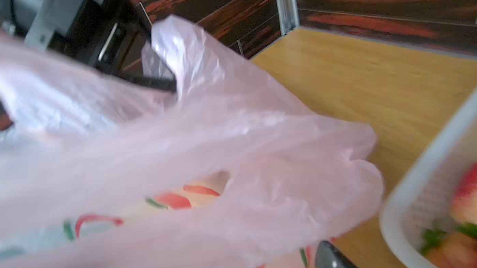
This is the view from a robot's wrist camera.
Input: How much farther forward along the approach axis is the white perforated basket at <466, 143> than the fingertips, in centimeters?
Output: 13.3
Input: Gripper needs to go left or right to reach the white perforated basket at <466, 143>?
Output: right
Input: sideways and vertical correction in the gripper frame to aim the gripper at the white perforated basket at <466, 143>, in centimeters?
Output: 26.2 right / 3.2 down
